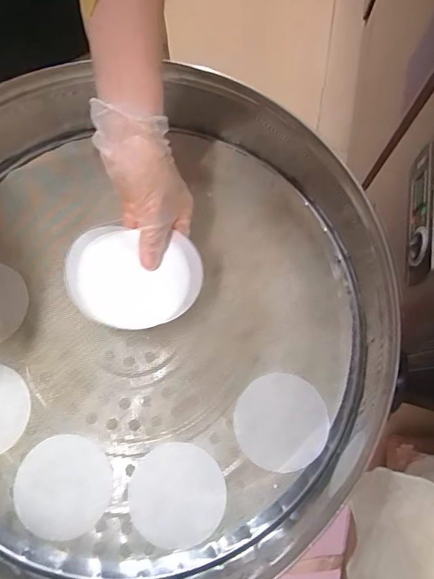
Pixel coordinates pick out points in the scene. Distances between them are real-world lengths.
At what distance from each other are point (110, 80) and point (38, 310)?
0.258 metres

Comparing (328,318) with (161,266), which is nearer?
(161,266)

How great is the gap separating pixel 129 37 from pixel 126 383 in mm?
324

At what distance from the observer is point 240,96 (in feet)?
1.372

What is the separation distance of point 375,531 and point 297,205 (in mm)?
392

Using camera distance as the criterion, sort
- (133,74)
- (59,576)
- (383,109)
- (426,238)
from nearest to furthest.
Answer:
1. (133,74)
2. (59,576)
3. (426,238)
4. (383,109)

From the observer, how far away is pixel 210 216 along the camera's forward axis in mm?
482

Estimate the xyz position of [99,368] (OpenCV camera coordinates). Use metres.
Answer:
(-0.128, 0.087, 0.442)

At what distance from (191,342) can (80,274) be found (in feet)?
0.456

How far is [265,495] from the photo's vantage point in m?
0.402

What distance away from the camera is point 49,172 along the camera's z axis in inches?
19.62

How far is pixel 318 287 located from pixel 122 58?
29.7 centimetres

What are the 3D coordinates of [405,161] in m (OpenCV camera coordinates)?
(0.256, -0.174, 0.550)

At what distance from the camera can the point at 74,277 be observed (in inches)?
15.38

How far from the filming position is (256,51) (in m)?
1.474

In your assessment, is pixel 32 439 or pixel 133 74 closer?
pixel 133 74

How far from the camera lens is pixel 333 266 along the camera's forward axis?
1.531 ft

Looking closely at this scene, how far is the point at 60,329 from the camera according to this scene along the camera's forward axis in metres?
0.453

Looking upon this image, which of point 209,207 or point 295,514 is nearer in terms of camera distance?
point 295,514

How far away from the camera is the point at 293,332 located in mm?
442

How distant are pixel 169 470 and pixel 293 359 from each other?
0.171 m

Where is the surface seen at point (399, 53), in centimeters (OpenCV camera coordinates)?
(38.4, -49.9, 85.4)

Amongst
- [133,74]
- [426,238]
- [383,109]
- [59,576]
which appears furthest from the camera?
[383,109]
